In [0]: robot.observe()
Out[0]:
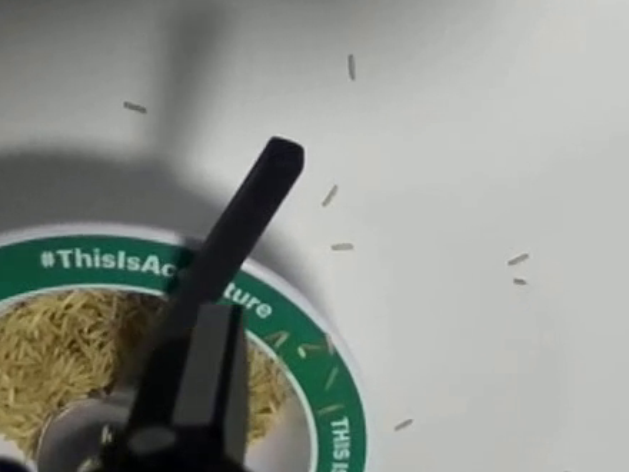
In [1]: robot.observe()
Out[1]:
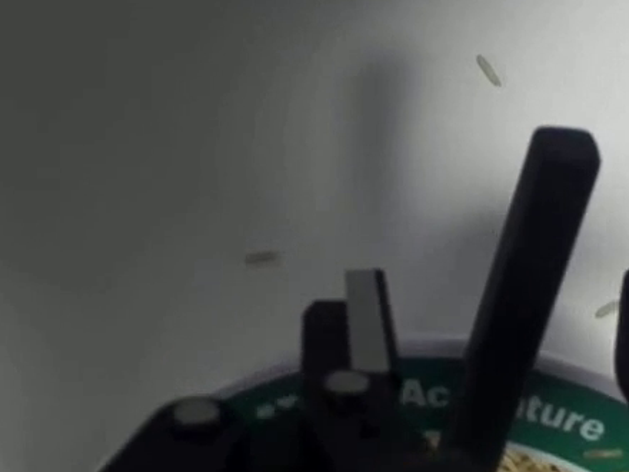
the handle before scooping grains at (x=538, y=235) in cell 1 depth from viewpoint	6.2 inches
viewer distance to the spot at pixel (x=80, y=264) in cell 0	10.2 inches
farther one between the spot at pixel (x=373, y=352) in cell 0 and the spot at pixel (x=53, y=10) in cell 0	the spot at pixel (x=373, y=352) in cell 0
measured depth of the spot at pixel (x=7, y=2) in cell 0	11.0 inches
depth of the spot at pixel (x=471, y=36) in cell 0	11.6 inches
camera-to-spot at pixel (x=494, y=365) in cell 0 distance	14.1 inches
